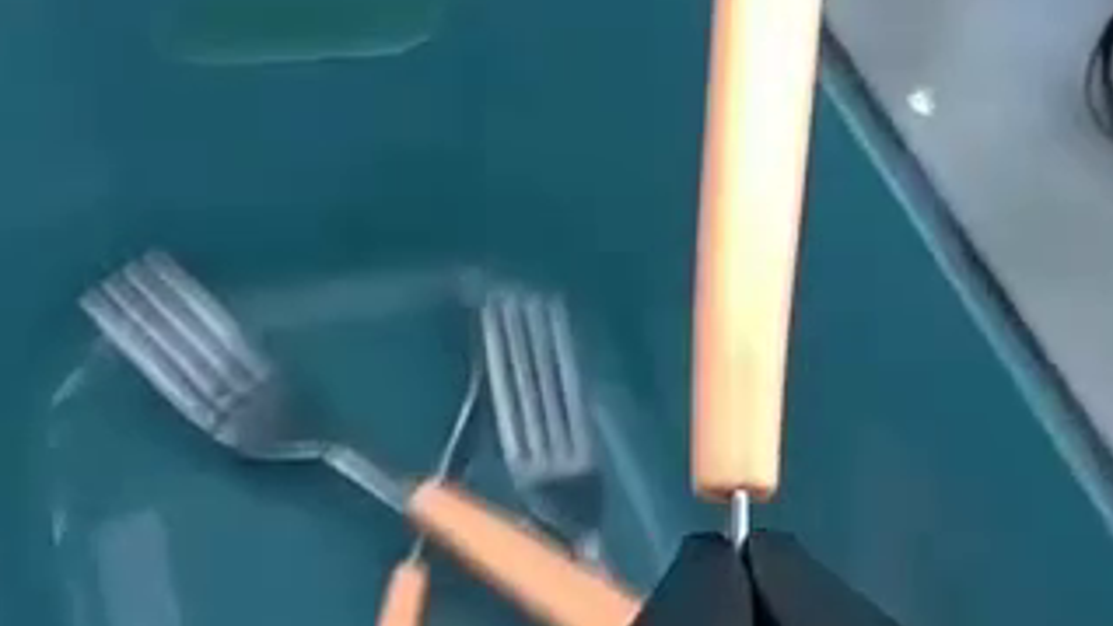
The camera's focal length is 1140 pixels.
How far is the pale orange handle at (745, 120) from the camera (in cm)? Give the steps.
Physical size ≈ 1.0 cm
Opposite edges: (707, 119), (805, 124)
Apparent size = √((805 − 707)² + (124 − 119)²) = 98 px
Distance from the camera = focal length × physical size / apparent size = 1140 × 1.0 / 98 = 11.6 cm
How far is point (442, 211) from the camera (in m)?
0.307
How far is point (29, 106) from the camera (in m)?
0.235
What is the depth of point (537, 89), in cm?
28.2
